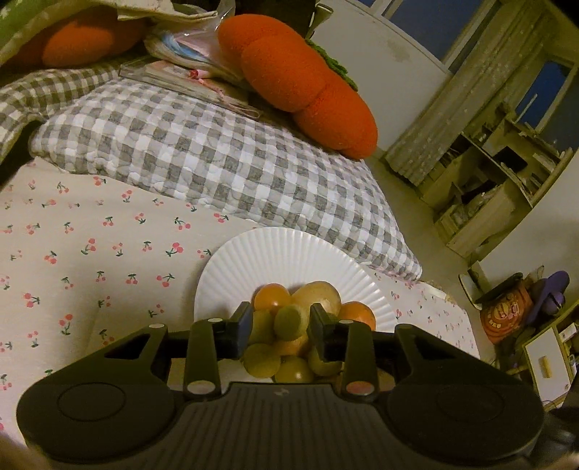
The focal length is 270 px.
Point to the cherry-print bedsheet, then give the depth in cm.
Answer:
(91,253), 20.3 cm

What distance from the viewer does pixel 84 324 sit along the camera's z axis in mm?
165

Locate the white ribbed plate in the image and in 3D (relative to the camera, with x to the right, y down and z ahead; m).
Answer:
(289, 253), at (0.009, 0.006, 0.274)

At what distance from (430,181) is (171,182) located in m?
2.31

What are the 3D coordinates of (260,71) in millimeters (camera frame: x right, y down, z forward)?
(-29, -246, 319)

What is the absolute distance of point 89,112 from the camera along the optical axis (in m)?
0.23

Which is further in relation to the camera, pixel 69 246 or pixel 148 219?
pixel 148 219

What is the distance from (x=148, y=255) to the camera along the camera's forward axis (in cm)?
23.5

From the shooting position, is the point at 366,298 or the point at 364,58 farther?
the point at 364,58

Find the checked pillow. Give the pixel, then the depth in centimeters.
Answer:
(217, 159), 29.2 centimeters

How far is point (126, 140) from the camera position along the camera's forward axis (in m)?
0.25

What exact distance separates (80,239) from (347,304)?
0.26m

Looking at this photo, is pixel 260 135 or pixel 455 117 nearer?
pixel 260 135

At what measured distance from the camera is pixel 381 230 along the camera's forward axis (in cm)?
38.0

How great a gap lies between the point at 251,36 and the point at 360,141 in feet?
0.83

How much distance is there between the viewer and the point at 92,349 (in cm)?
15.7

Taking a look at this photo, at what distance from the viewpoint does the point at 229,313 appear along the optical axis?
0.20 metres

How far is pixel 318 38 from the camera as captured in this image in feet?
5.26

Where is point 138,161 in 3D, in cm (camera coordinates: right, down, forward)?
(-15.9, -9.6, 26.0)

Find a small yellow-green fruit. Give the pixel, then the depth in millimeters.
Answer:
[291, 321], 191 millimeters

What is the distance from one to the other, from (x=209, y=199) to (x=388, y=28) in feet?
7.28
